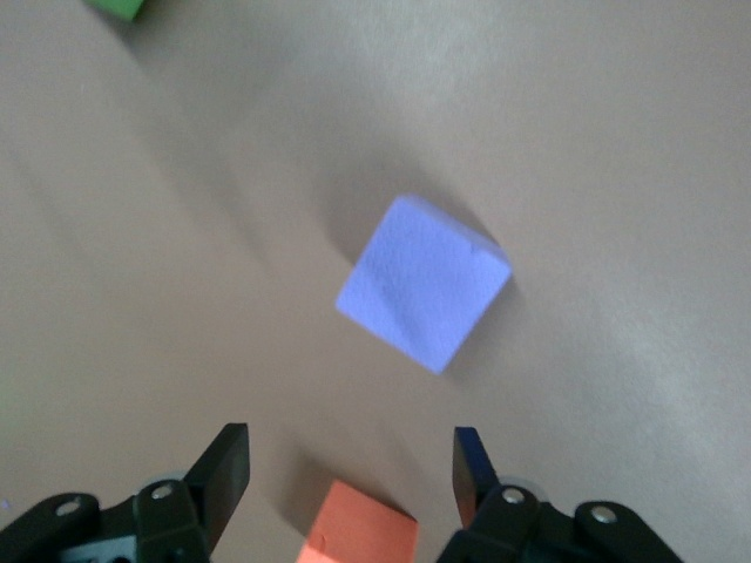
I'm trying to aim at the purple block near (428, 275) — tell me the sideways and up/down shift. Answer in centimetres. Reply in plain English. Move the gripper 3.2 cm to the right and 6.4 cm up.
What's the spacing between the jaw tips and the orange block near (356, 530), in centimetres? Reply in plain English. approx 15.1 cm
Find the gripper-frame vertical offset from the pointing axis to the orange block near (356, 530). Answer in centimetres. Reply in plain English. In the end effector's frame, the vertical correction needed to align with the orange block near (356, 530) is 10.2 cm down.
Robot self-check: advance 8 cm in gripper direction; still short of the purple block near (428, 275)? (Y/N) N
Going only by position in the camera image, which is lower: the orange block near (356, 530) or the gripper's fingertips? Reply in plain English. In the camera image, the orange block near (356, 530) appears lower than the gripper's fingertips.
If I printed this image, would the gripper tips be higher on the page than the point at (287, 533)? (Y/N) Y.
